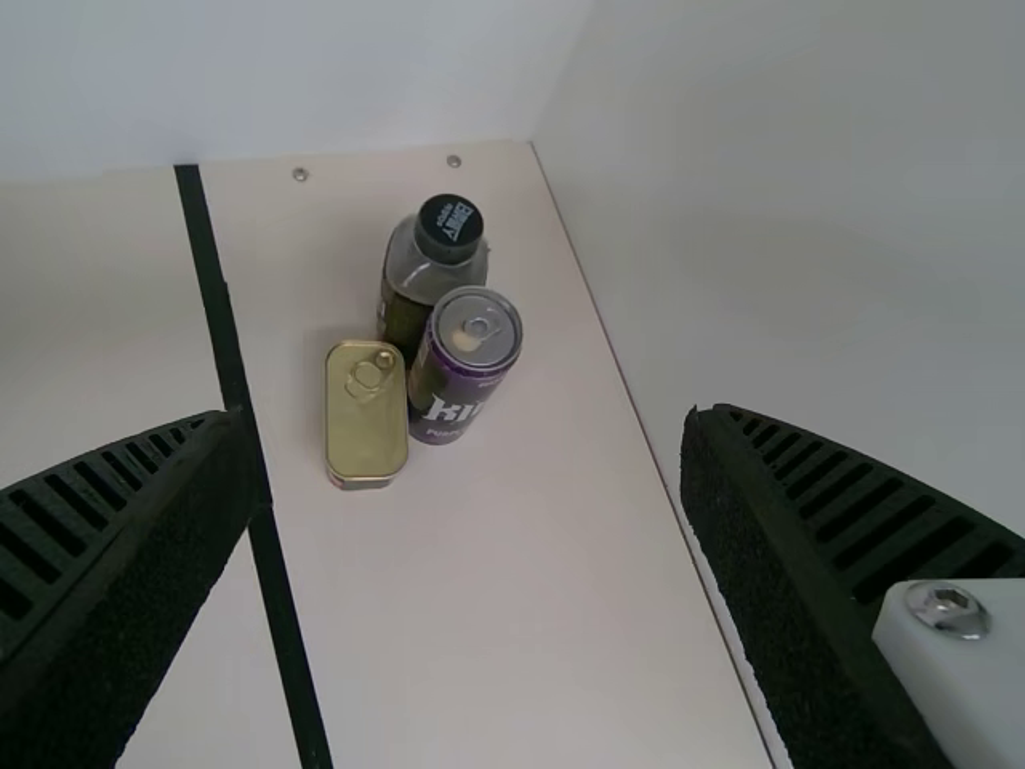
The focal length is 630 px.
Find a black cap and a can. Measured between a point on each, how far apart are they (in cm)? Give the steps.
Black cap: pixel (450, 223), depth: about 37.0 cm
Can: pixel (471, 343), depth: about 36.2 cm
Difference in the image plane: about 7.2 cm
Depth difference = 37.0 - 36.2 = 0.8 cm
Straight-line distance = sqrt(difference in the image plane^2 + depth difference^2) = sqrt(7.2^2 + 0.8^2) = 7.2 cm
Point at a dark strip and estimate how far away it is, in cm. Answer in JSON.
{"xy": [311, 740], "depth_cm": 39.5}
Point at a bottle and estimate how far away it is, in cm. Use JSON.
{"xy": [436, 255], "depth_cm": 37.3}
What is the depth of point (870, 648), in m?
0.062
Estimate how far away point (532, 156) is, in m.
0.623
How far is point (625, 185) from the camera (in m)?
0.504
